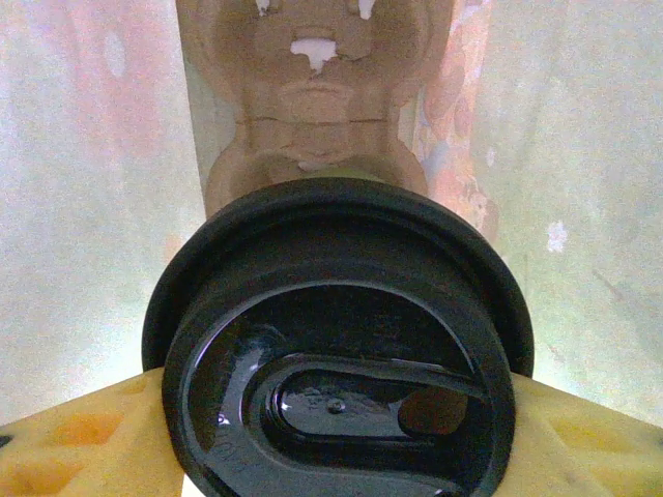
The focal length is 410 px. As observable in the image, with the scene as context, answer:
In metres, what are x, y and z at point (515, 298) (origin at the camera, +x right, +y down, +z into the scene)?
(0.041, 0.011, 0.089)

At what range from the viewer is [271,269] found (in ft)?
0.24

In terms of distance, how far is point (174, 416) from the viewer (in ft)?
0.27

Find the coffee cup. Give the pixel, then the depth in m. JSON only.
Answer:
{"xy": [336, 393], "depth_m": 0.084}

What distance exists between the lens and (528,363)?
0.10 meters

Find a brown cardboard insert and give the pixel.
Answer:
[310,104]

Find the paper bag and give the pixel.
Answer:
(580, 207)

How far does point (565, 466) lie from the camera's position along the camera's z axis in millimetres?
61

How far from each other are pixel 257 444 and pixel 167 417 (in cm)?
1.9

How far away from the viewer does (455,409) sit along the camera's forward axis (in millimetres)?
84

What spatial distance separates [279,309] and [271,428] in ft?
0.09

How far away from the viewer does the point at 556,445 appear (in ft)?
0.21

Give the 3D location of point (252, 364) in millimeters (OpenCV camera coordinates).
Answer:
(-15, 23, 81)

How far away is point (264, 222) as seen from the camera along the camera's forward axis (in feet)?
0.28

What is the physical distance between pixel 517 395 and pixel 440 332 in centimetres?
2.0

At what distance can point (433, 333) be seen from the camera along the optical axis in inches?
3.11

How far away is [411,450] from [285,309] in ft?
0.14
